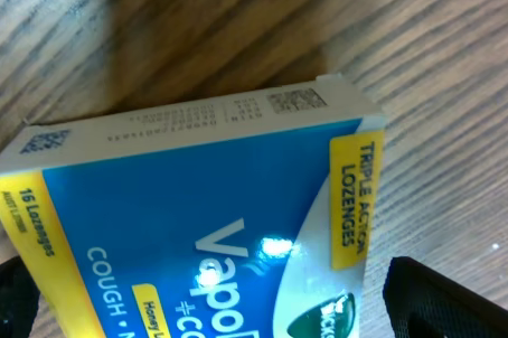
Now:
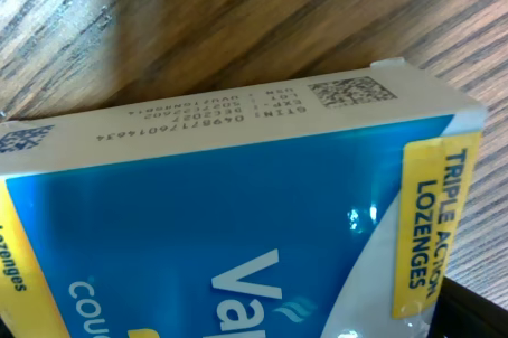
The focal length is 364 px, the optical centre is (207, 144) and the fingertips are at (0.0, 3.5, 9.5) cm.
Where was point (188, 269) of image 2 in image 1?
[175, 233]
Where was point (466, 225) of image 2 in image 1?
[403, 204]
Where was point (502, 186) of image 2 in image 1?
[429, 171]
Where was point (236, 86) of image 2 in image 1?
[213, 96]
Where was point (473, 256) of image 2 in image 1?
[412, 230]
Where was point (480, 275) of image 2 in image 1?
[418, 246]
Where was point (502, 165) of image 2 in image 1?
[427, 154]
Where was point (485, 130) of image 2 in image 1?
[411, 127]
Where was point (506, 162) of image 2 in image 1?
[430, 152]
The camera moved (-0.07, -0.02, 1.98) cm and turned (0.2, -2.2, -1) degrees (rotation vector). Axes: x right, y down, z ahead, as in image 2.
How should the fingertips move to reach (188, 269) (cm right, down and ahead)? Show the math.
Same point in image 1: (175, 233)
Lens distortion: small
Without the rotation = (175, 233) rotated by (-0.2, 2.2, 1) degrees = (187, 234)
Shift in y = 234 - 269 = -35 px
Pixels from centre = 234 - 144 = 90 px
Depth = (focal length * move down - pixels from centre * move ahead) / shift = (364 * (-0.02) - 90 * 1.98) / (-35) = (-7.28 - 178.2) / (-35) = -185.48 / (-35) = 5.3 cm
Right of the camera = (x - centre x) * depth / focal length = (188 - 207) * 5.3 / 364 = -0.3 cm
Down from the camera = (y - centre y) * depth / focal length = (269 - 144) * 5.3 / 364 = 1.8 cm
Offset = (right, down, depth) - fingertips = (-0.3, 1.8, 5.3) - (0.0, 3.5, 9.5) = (-0.3, -1.7, -4.2) cm
If I closed now, would that point be between the fingertips? no
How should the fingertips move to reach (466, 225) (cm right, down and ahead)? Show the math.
Same point in image 1: (403, 204)
Lens distortion: small
Without the rotation = (403, 204) rotated by (-0.2, 2.2, 1) degrees = (420, 210)
Shift in x = 420 - 466 = -46 px
Pixels from centre = 420 - 207 = 213 px
Depth = (focal length * move right - pixels from centre * move ahead) / shift = (364 * (-0.07) - 213 * 1.98) / (-46) = (-25.48 - 421.74) / (-46) = -447.22 / (-46) = 9.7 cm
Right of the camera = (x - centre x) * depth / focal length = (466 - 207) * 9.7 / 364 = 6.9 cm
Down from the camera = (y - centre y) * depth / focal length = (225 - 144) * 9.7 / 364 = 2.2 cm
Offset = (right, down, depth) - fingertips = (6.9, 2.2, 9.7) - (0.0, 3.5, 9.5) = (6.9, -1.3, 0.2) cm
If I closed now, would that point be between the fingertips? no
